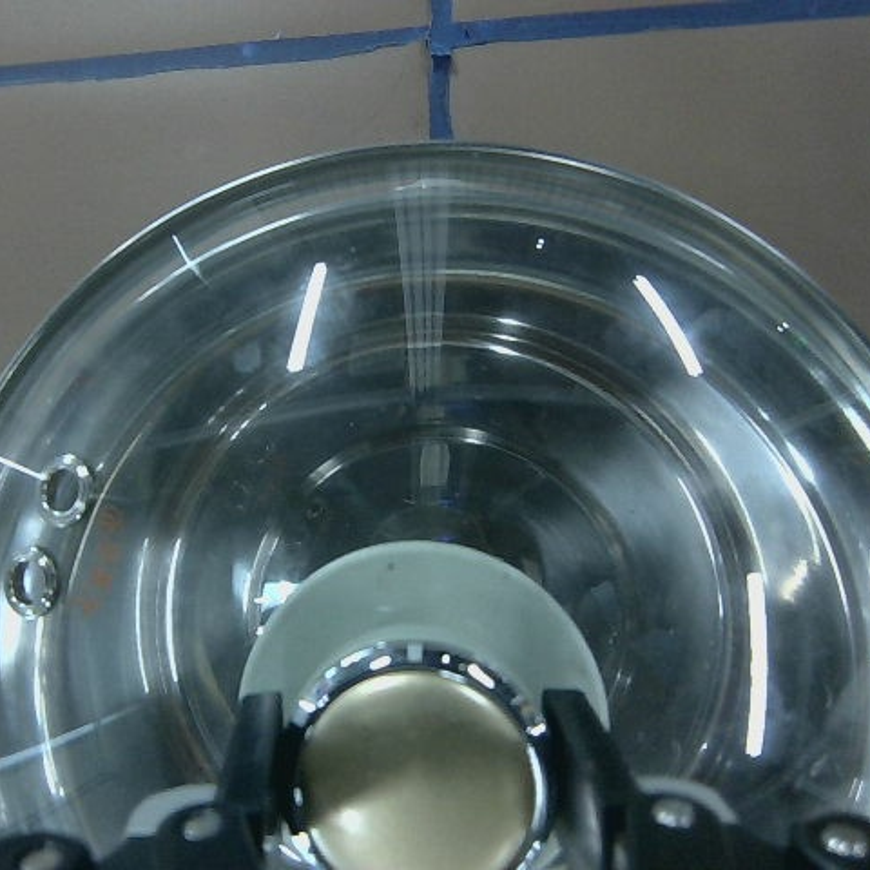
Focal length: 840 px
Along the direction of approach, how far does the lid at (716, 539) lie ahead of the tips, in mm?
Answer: 76 millimetres
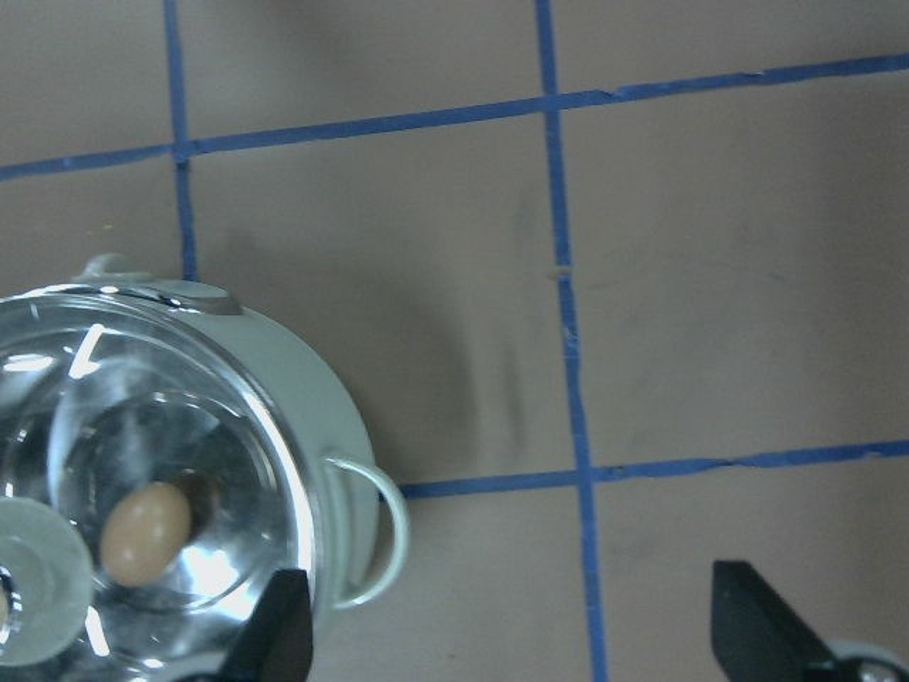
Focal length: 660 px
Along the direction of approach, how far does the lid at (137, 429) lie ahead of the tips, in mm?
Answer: 230 millimetres
